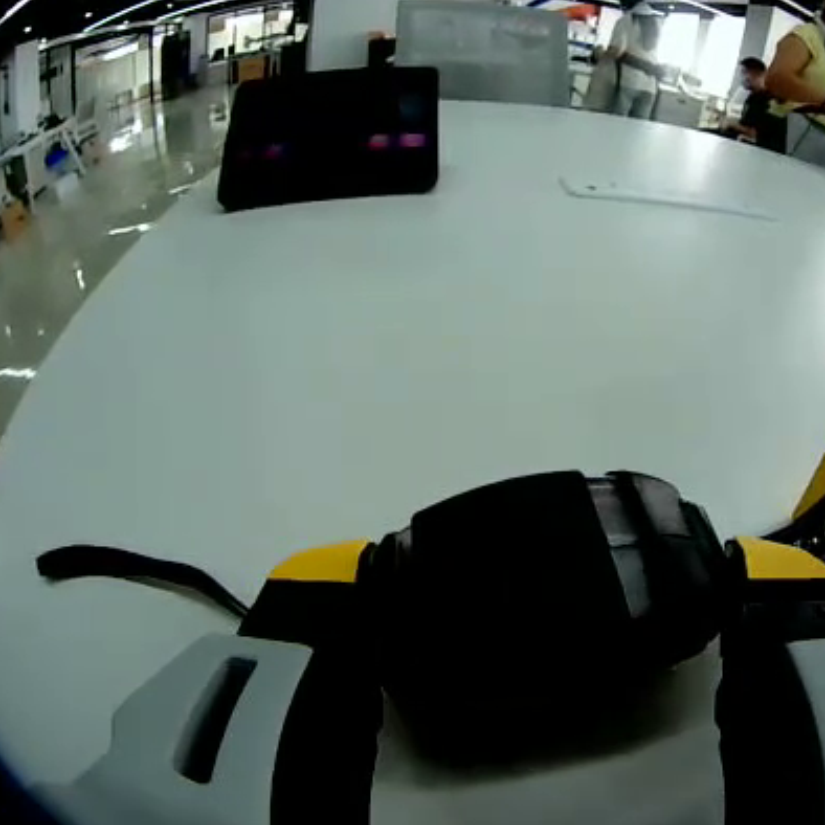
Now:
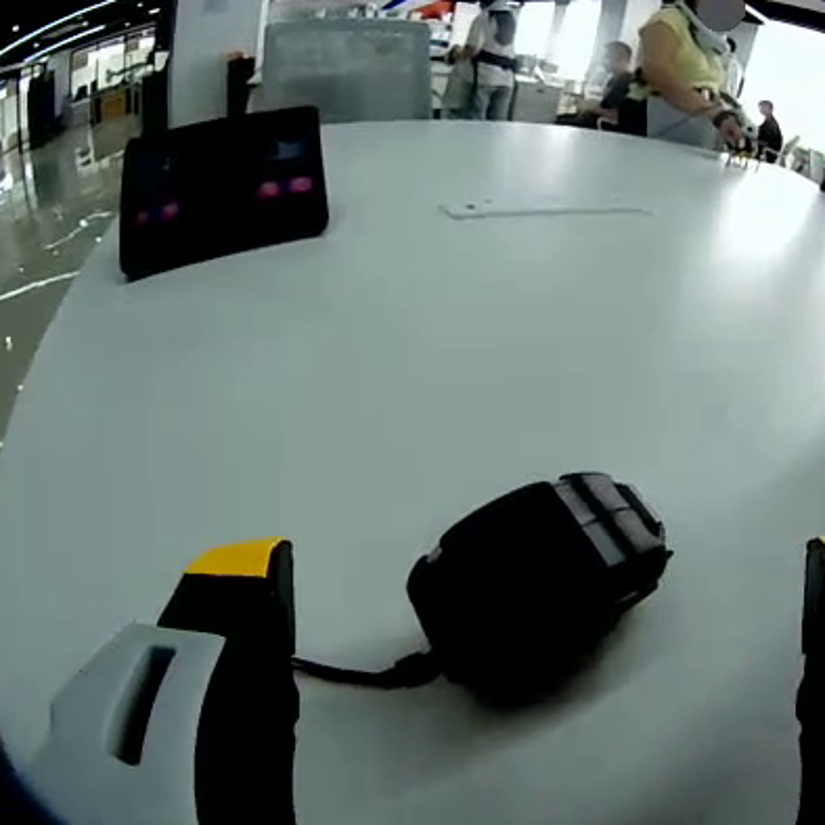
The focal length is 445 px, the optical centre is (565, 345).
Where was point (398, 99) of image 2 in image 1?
[538, 92]
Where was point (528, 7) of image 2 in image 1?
[673, 18]
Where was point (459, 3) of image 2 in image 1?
[604, 7]
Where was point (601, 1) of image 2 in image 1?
[745, 18]
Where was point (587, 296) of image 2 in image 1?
[701, 293]
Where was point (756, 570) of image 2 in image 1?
out of view
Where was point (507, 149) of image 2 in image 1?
[633, 140]
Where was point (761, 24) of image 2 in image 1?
out of view
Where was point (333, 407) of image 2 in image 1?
[392, 357]
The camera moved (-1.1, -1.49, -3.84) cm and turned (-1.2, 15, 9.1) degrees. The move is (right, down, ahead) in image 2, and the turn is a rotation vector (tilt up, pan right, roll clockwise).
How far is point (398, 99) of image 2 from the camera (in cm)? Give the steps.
In image 1: (538, 92)
Lens distortion: too large to triangulate
Depth ≈ 95.4 cm
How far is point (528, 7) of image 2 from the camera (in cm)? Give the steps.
In image 1: (673, 18)
Lens distortion: too large to triangulate
Depth ≈ 526.7 cm
